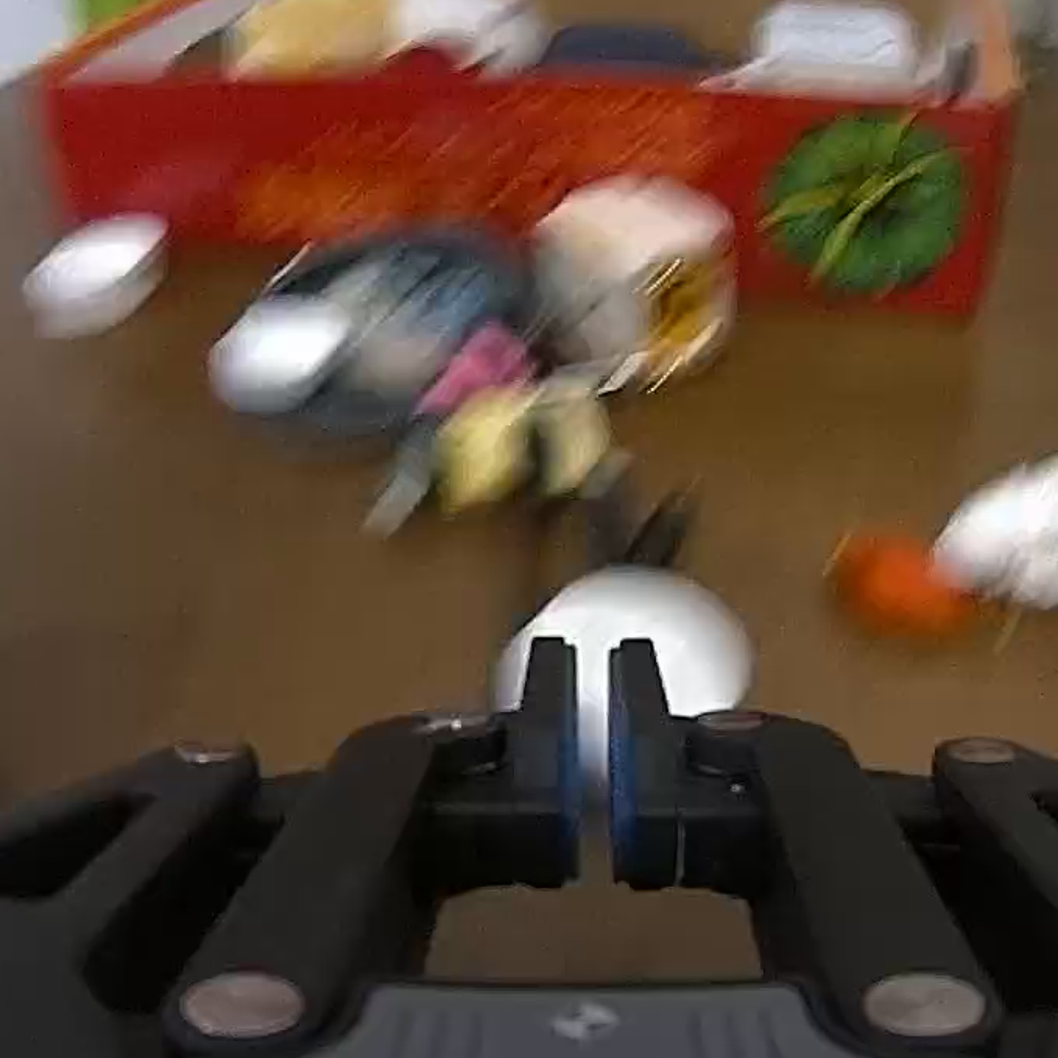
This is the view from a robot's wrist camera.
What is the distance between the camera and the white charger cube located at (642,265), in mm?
Estimated at 288 millimetres.

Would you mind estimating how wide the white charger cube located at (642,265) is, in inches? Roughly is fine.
Roughly 2 inches.

